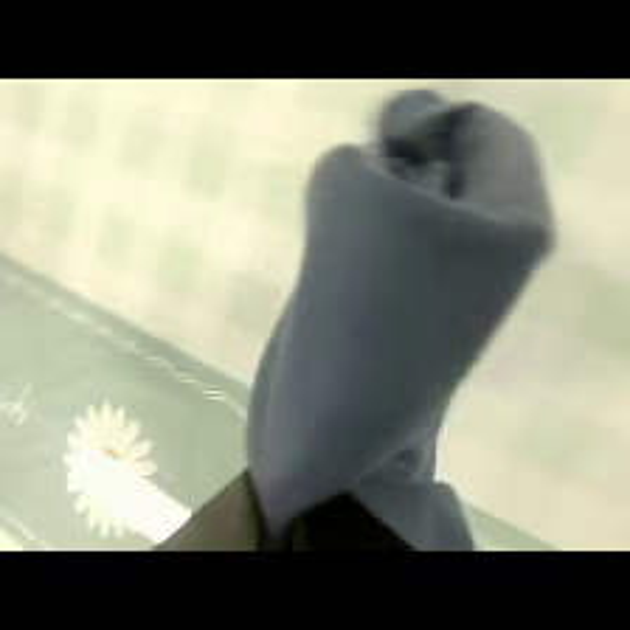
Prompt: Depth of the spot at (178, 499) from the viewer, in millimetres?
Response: Approximately 553mm

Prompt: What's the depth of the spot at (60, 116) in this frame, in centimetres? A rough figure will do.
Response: Approximately 60cm

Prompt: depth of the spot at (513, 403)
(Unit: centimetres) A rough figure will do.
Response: Approximately 38cm

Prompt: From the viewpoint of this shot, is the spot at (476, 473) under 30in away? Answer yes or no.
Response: Yes

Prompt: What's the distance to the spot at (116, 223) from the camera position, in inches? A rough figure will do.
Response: Approximately 22in

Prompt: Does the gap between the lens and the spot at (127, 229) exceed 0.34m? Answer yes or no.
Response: Yes

